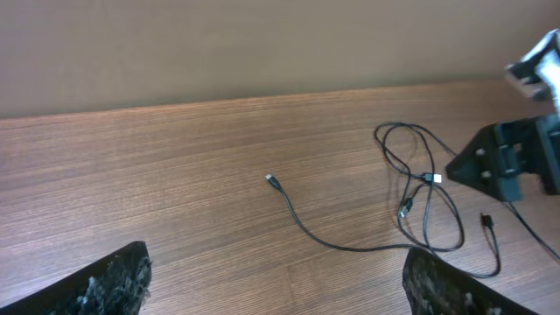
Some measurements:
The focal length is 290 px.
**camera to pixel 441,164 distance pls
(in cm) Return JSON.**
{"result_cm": 47.9}

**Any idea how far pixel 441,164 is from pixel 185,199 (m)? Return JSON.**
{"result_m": 0.415}

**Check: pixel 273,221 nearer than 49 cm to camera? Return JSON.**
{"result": true}

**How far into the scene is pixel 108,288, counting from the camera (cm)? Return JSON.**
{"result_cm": 7.3}

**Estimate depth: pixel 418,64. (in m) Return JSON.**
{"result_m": 0.568}

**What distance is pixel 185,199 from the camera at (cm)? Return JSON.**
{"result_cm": 36.9}

